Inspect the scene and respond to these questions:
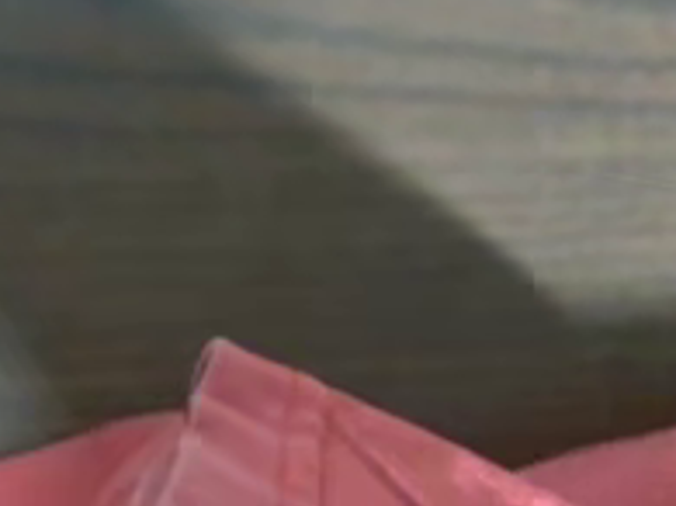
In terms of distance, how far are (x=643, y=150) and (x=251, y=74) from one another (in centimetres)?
10.5

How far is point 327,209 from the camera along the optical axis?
288mm

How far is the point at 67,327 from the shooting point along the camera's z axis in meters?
0.264

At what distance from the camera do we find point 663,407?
0.311m

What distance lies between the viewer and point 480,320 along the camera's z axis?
0.975 ft

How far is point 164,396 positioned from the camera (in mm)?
270

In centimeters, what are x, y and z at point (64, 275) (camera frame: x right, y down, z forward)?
(-6.6, 0.5, 26.5)

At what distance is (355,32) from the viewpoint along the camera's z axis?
0.966 ft

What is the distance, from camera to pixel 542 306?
0.303m

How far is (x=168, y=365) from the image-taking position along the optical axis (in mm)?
271

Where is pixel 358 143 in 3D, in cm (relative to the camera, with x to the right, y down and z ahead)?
(0.4, -2.7, 29.2)

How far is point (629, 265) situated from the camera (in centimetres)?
31.1

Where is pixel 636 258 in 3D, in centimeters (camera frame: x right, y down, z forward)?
(7.4, 0.2, 31.2)

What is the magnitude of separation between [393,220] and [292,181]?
0.090 feet
